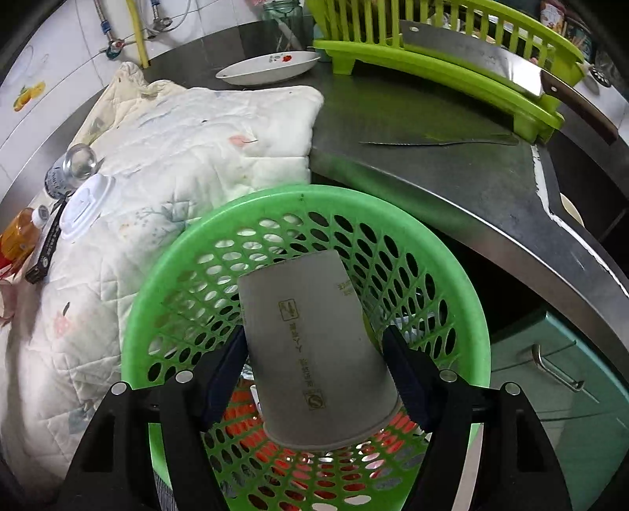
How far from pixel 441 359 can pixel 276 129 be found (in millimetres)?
228

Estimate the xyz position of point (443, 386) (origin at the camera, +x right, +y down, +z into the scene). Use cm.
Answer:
(4.3, 3.9, 6.5)

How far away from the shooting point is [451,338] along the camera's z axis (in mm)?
154

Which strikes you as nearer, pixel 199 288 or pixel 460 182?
pixel 460 182

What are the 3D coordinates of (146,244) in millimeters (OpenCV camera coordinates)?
(-134, -18, 159)

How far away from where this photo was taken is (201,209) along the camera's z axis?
18.9 cm

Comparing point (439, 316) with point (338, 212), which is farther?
point (338, 212)

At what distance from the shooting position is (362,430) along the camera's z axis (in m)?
0.080

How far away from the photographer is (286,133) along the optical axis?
17.7 centimetres

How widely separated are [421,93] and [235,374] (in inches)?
14.70

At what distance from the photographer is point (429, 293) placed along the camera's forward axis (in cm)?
18.0

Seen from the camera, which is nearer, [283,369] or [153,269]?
[283,369]

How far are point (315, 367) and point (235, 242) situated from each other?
163 mm

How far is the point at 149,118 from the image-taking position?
0.285 metres

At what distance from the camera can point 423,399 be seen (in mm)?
64

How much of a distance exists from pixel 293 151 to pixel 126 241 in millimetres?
153

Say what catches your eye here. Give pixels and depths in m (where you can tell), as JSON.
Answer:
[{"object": "bottle", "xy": [17, 239]}, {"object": "green mesh basket", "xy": [188, 244]}, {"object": "white lid", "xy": [84, 204]}, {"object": "white plate", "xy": [267, 68]}, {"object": "grey paper cup", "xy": [310, 342], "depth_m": 0.092}, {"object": "blue can", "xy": [70, 168]}]

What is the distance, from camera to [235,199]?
0.656 ft
